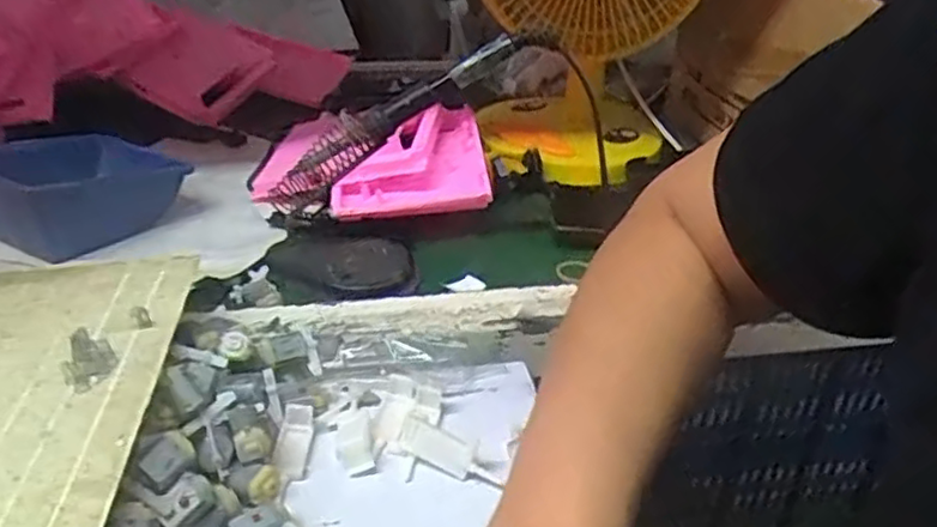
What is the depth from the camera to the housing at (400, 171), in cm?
67.8
